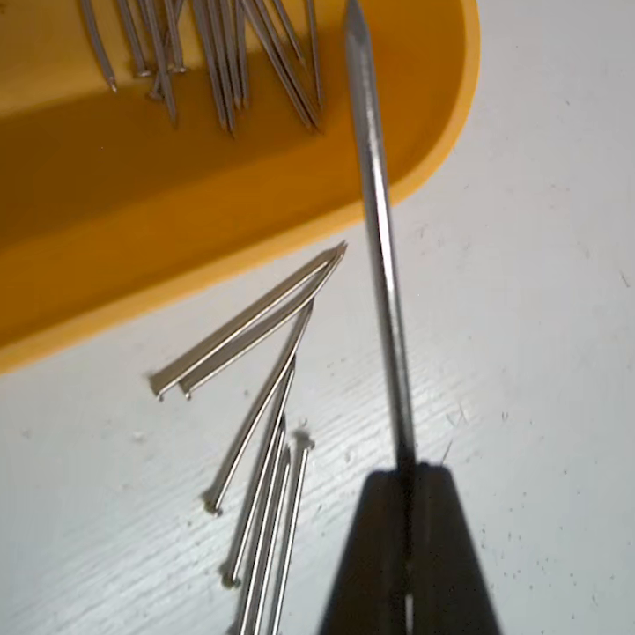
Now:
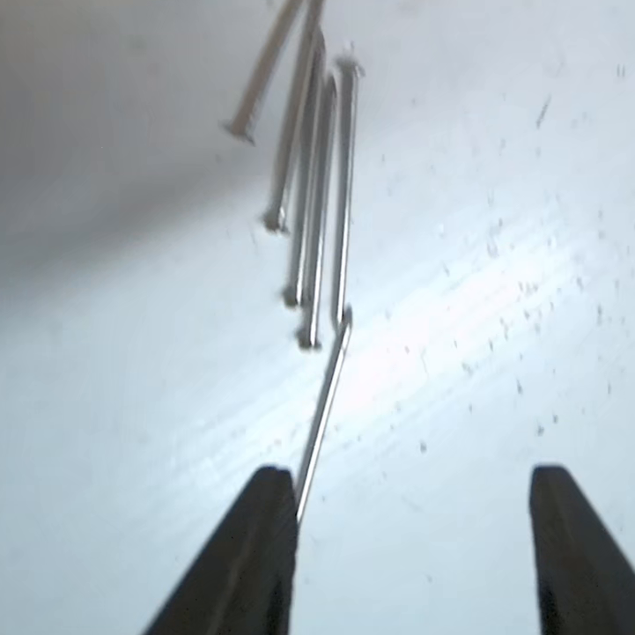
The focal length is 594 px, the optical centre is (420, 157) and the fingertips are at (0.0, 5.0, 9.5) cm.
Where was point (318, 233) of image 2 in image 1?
[263, 577]
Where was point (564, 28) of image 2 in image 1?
[466, 388]
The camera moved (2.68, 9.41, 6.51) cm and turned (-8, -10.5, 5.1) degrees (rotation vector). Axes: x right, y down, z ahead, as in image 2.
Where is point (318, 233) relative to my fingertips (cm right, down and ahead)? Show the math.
Same point in image 1: (263, 577)
Lens distortion: small, but non-square pixels can throw off triangulation
Depth ≈ 17.7 cm
Right of the camera ≈ -3.0 cm
Down from the camera ≈ 2.1 cm
From the fingertips = (right, down, depth) - fingertips = (-3.0, 2.1, 17.7) - (0.0, 5.0, 9.5) = (-3.0, -2.9, 8.2) cm
Between the fingers? no
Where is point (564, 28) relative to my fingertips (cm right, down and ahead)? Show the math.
Same point in image 1: (466, 388)
Lens distortion: small, but non-square pixels can throw off triangulation
Depth ≈ 19.7 cm
Right of the camera ≈ 4.8 cm
Down from the camera ≈ -4.0 cm
From the fingertips = (right, down, depth) - fingertips = (4.8, -4.0, 19.7) - (0.0, 5.0, 9.5) = (4.8, -9.0, 10.2) cm
Between the fingers? no
